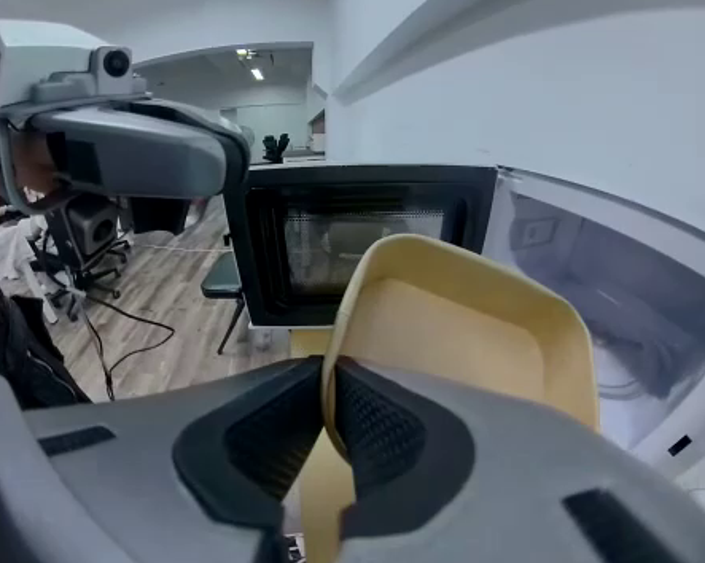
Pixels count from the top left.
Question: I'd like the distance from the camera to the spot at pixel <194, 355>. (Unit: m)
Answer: 1.127 meters

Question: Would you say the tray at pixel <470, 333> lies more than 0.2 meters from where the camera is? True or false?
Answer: false

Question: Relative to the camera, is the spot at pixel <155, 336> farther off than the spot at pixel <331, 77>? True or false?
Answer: false

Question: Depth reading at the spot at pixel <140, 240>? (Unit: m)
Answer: 2.159 meters

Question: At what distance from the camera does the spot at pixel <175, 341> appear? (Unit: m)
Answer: 1.182 meters

